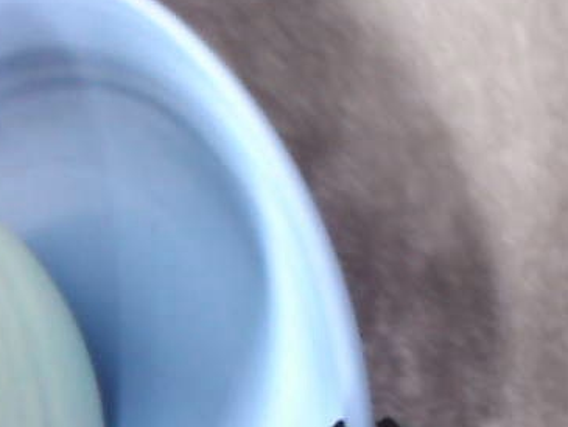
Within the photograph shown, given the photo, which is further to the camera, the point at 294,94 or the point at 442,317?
the point at 294,94

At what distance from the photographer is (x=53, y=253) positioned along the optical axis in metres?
0.17

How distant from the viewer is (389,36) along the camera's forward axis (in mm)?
152

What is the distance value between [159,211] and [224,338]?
0.03m

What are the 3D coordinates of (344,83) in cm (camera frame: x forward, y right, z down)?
(15.7, 1.3, -2.9)

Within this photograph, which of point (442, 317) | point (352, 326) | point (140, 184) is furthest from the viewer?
point (140, 184)

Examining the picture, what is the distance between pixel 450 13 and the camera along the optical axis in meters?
0.15

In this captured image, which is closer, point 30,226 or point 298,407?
point 298,407

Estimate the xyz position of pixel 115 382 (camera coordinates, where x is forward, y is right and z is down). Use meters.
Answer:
(0.160, -0.037, 0.038)

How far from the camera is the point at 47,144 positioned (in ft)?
0.57

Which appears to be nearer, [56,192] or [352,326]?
[352,326]

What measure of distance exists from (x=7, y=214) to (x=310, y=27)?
85 millimetres

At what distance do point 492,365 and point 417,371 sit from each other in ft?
0.05

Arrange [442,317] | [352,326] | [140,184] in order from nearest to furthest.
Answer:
[352,326], [442,317], [140,184]

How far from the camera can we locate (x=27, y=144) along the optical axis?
0.584 feet

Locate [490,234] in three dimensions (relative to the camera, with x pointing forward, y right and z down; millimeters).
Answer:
(137, 41, 4)

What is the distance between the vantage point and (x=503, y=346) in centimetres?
13.3

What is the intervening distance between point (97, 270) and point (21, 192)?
0.097 feet

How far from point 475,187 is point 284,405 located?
0.191ft

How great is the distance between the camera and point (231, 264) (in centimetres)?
14.8

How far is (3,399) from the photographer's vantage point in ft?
0.37

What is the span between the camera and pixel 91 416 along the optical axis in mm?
135
